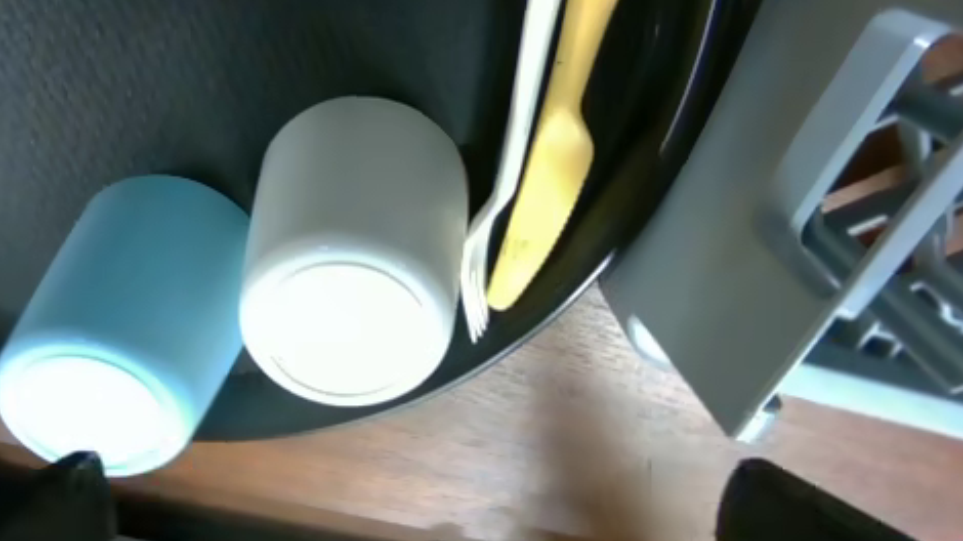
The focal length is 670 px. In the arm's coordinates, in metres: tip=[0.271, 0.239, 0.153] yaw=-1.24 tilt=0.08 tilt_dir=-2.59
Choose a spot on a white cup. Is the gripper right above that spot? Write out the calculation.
White cup: at (361, 203)
Spot straight below the gripper: (411, 177)
Gap right in the image ≈ -0.014 m
Gap up in the image ≈ -0.001 m
Image right, in the arm's axes = (cos(yaw), sin(yaw)) = (cos(-1.24), sin(-1.24)) = (0.325, -0.946)
Image up, in the arm's axes = (-sin(yaw), cos(yaw)) = (0.946, 0.325)
Move = gap right · image right + gap up · image up = -0.014 · (0.325, -0.946) + (-0.001) · (0.946, 0.325) = (-0.005, 0.013) m
Goal = tip + move = (0.271, 0.239) + (-0.005, 0.013) = (0.266, 0.252) m
Distance to move = √((-0.005)² + 0.013²) = 0.014 m
Lined up (within 0.02 m)? 0.014 < 0.02, so yes
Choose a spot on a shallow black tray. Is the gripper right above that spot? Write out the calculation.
Shallow black tray: at (46, 42)
Spot straight below the gripper: (411, 177)
Gap right in the image ≈ -0.121 m
Gap up in the image ≈ 0.029 m
Image right, in the arm's axes = (cos(yaw), sin(yaw)) = (cos(-1.24), sin(-1.24)) = (0.325, -0.946)
Image up, in the arm's axes = (-sin(yaw), cos(yaw)) = (0.946, 0.325)
Move = gap right · image right + gap up · image up = -0.121 · (0.325, -0.946) + 0.029 · (0.946, 0.325) = (-0.012, 0.124) m
Goal = tip + move = (0.271, 0.239) + (-0.012, 0.124) = (0.259, 0.363) m
Distance to move = √((-0.012)² + 0.124²) = 0.125 m
Lined up (within 0.02 m)? 0.125 ≥ 0.02, so no
